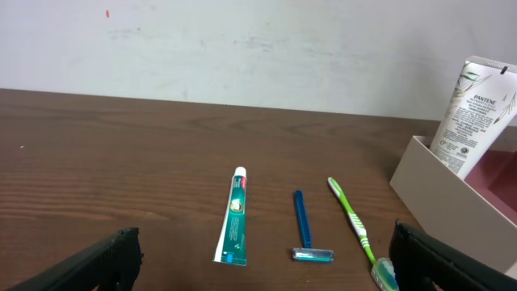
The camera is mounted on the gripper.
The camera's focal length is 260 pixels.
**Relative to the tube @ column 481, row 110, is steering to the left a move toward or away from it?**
away from

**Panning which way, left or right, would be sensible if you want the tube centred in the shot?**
right

